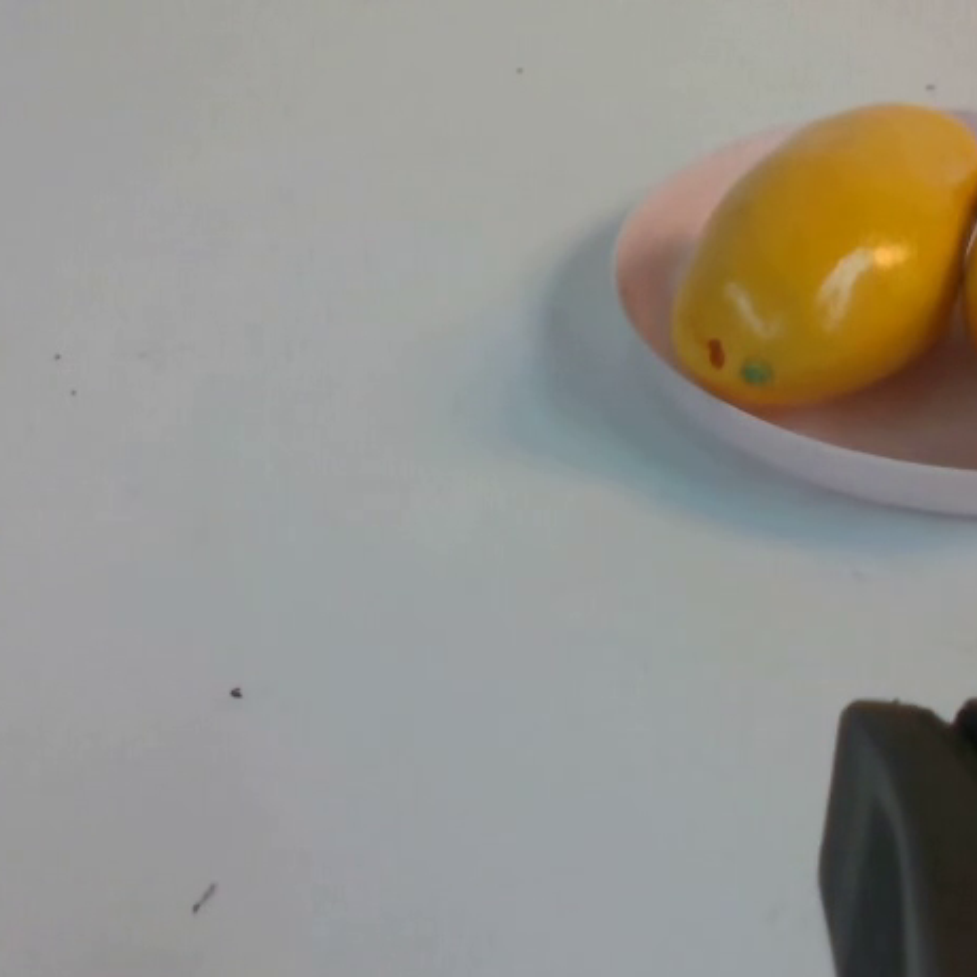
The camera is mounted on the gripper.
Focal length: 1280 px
**Quick check: is the fruit at (818, 285) more than 9.2cm wide?**
No

**Would the pink plate at (937, 440) need to be nudged right or left to be horizontally centred in the image?**
Left

**To get to the fruit at (818, 285), what vertical direction in the photo does the pink plate at (937, 440) need to move in?**
Up

